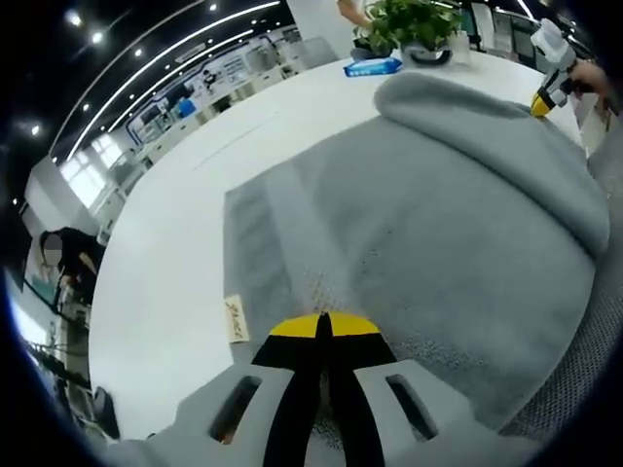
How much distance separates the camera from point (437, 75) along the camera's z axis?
0.376 metres

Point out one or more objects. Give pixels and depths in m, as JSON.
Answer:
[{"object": "white tabletop", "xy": [175, 233], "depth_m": 0.251}, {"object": "gray towel", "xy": [438, 233], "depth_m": 0.133}]

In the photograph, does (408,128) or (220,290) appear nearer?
(220,290)

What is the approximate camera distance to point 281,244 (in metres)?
0.174

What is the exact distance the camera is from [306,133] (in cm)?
29.9

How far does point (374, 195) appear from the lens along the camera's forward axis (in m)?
0.175

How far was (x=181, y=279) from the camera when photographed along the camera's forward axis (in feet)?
0.617

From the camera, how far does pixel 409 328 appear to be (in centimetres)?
10.2

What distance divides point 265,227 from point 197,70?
20.471ft

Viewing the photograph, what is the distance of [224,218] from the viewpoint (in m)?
0.226

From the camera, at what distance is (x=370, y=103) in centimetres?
31.6

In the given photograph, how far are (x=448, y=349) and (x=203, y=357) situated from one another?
0.177 m

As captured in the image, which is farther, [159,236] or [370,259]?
[159,236]

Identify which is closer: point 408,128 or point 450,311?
point 450,311

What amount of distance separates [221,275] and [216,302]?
26 mm

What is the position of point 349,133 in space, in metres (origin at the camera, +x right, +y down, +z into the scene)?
(0.041, -0.127, 0.258)

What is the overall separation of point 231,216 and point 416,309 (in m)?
0.208

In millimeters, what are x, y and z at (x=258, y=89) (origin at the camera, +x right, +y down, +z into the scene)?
(-782, -1765, 2125)
